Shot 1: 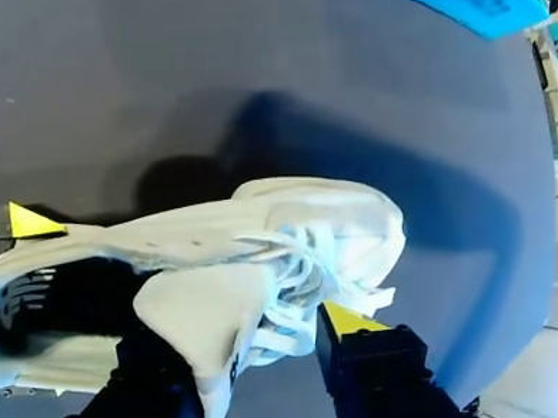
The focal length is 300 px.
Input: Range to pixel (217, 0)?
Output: 8.0 inches.
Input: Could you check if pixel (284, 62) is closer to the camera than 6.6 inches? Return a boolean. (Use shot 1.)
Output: False
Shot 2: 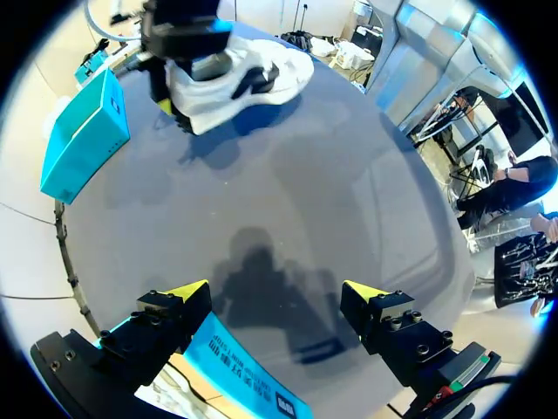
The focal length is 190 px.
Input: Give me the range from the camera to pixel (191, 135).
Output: 13.8 inches.
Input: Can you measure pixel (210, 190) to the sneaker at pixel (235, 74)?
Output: 8.1 inches.
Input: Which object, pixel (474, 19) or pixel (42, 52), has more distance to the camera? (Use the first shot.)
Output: Pixel (474, 19).
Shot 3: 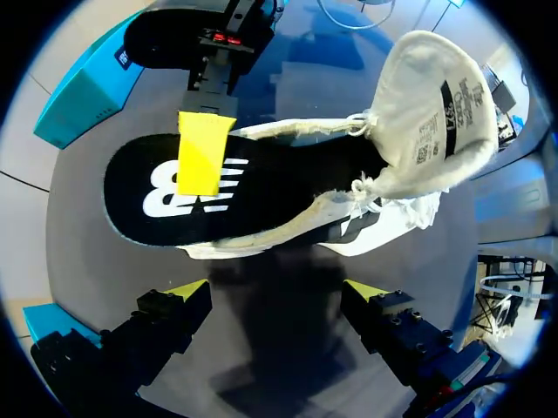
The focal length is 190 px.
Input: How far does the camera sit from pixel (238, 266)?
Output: 6.9 inches.
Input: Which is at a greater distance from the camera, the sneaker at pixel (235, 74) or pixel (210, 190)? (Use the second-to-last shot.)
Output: Pixel (210, 190).
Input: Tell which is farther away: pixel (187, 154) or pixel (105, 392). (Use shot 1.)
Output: Pixel (187, 154).
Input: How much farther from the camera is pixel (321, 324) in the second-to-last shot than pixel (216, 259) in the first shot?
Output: 6.4 inches.
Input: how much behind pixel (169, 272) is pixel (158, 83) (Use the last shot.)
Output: 1.8 inches.
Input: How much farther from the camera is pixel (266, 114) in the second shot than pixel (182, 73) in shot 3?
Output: 6.2 inches.
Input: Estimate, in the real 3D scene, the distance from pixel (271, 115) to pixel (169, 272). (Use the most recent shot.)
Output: 8.6 inches.
